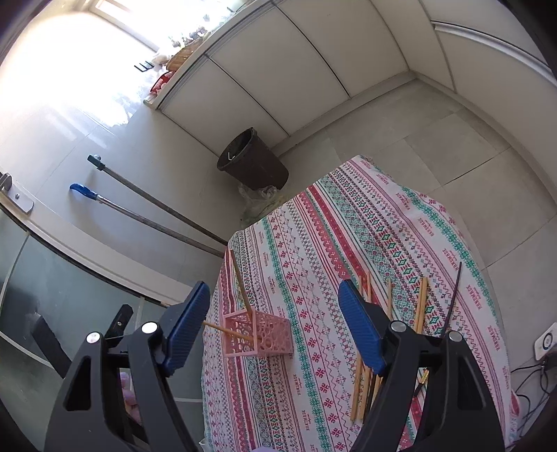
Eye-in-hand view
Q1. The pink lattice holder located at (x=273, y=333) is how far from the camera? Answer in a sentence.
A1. The pink lattice holder located at (x=273, y=333) has a depth from the camera of 0.327 m.

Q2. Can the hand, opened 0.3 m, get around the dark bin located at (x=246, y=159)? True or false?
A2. true

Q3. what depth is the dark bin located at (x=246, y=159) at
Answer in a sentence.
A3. Seen from the camera, the dark bin located at (x=246, y=159) lies at a depth of 0.911 m.

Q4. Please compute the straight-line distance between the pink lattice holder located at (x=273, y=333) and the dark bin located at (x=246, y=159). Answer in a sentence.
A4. The distance from the pink lattice holder located at (x=273, y=333) to the dark bin located at (x=246, y=159) is 0.769 m.

